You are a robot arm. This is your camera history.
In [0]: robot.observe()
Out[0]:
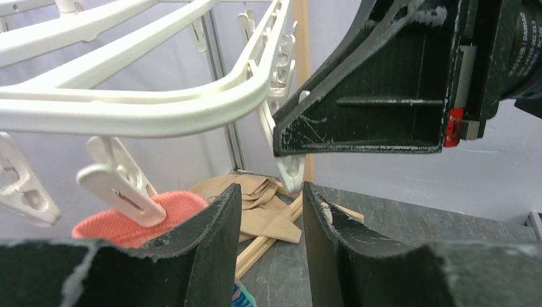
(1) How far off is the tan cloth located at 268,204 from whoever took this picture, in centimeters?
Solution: About 67.3 cm.
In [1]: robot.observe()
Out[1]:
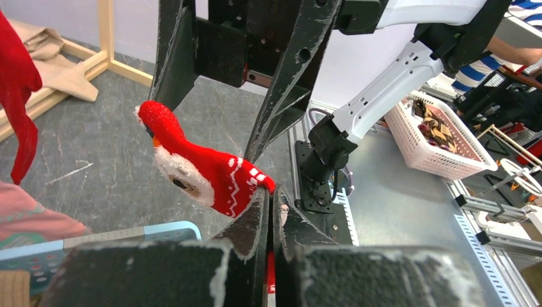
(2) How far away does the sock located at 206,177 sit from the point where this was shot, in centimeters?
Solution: About 15.0 cm.
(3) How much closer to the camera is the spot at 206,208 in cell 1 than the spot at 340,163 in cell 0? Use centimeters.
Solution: 24.1 cm.
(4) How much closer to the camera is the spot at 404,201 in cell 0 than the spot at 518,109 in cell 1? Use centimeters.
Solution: 218.0 cm.
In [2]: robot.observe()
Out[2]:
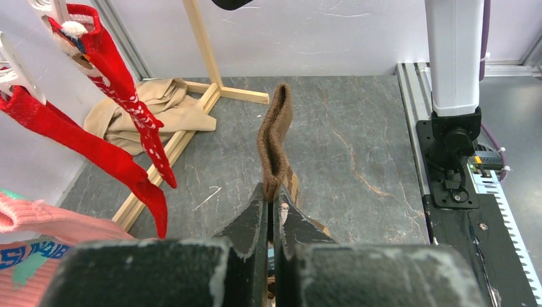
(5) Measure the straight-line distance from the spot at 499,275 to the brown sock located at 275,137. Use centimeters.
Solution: About 45.9 cm.
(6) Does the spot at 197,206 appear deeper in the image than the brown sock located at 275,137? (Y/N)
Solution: Y.
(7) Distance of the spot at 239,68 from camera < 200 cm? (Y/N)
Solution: Y.
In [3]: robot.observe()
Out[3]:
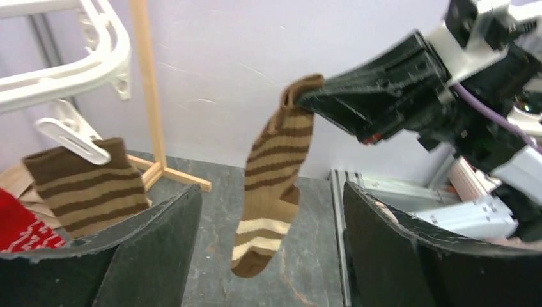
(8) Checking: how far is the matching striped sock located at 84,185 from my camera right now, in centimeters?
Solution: About 23.3 cm.
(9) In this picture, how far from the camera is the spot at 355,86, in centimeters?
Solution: About 25.3 cm.
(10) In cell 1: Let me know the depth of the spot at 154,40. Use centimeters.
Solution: About 70.0 cm.
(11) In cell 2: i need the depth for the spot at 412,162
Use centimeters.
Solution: About 53.0 cm.
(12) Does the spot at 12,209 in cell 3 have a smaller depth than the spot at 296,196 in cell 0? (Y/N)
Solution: Y.
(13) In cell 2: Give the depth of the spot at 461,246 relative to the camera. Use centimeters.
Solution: About 42.5 cm.
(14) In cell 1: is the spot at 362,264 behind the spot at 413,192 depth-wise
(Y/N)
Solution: N.
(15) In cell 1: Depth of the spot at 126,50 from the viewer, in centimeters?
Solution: About 70.4 cm.
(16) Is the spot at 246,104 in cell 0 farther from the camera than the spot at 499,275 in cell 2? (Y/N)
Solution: N.
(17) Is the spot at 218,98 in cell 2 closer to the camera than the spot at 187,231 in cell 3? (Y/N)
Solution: N.
